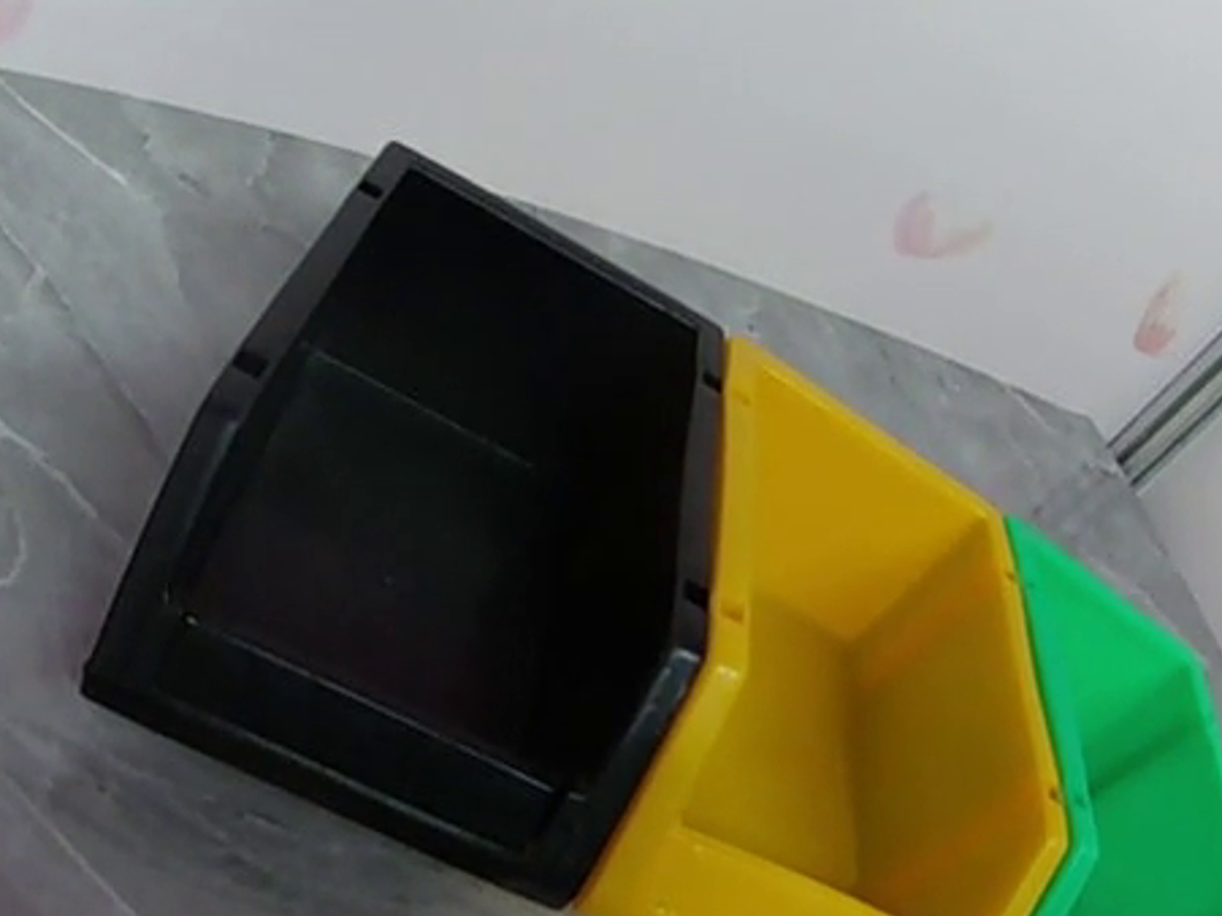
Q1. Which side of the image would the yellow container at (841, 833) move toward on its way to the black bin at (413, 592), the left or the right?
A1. Left

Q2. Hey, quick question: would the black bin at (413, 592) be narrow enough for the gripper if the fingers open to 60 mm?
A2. No

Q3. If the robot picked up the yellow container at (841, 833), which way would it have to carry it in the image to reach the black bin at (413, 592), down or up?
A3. Up

